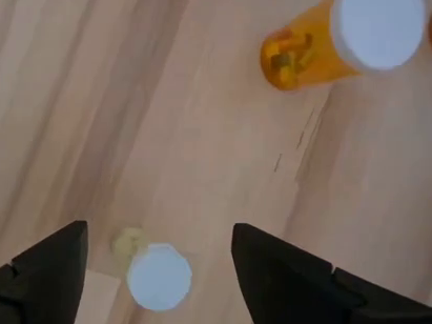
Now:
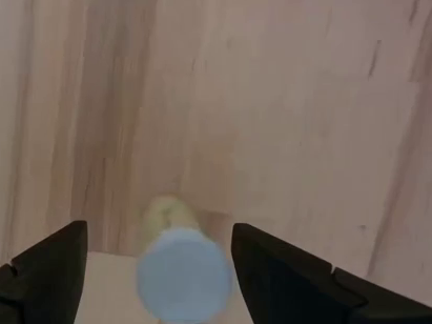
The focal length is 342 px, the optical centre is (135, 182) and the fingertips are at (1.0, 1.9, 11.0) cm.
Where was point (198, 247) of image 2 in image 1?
[174, 260]
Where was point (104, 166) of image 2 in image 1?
[92, 197]
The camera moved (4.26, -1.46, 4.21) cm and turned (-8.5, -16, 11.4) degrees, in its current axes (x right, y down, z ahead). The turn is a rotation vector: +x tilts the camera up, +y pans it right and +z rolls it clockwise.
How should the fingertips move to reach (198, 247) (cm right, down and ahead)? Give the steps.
Same point in image 1: (174, 260)
Lens distortion: small
Without the rotation = (174, 260) rotated by (8.5, 16, -11.4) degrees = (285, 192)
Disparity in x = 285 - 198 = 87 px
Pixels from centre = 285 - 135 = 150 px
Depth = (focal length * move right - pixels from centre * move ahead) / disparity = (342 * 4.26 - 150 * 4.21) / 87 = (1456.92 - 631.5) / 87 = 825.42 / 87 = 9.5 cm
Right of the camera = (x - centre x) * depth / focal length = (198 - 135) * 9.5 / 342 = 1.8 cm
Down from the camera = (y - centre y) * depth / focal length = (247 - 182) * 9.5 / 342 = 1.8 cm
From the fingertips = (right, down, depth) - fingertips = (1.8, 1.8, 9.5) - (1.0, 1.9, 11.0) = (0.8, -0.1, -1.5) cm
Is that point where the fingertips would close? yes
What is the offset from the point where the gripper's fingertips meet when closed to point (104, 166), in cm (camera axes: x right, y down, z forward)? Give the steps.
Same point in image 1: (92, 197)
Lens distortion: small
Without the rotation = (92, 197) rotated by (8.5, 16, -11.4) degrees = (186, 145)
Disparity in x = 186 - 104 = 82 px
Pixels from centre = 186 - 135 = 51 px
Depth = (focal length * move right - pixels from centre * move ahead) / disparity = (342 * 4.26 - 51 * 4.21) / 82 = (1456.92 - 214.71) / 82 = 1242.21 / 82 = 15.1 cm
Right of the camera = (x - centre x) * depth / focal length = (104 - 135) * 15.1 / 342 = -1.4 cm
Down from the camera = (y - centre y) * depth / focal length = (166 - 182) * 15.1 / 342 = -0.7 cm
From the fingertips = (right, down, depth) - fingertips = (-1.4, -0.7, 15.1) - (1.0, 1.9, 11.0) = (-2.4, -2.6, 4.1) cm
Is that point where the fingertips would close? no
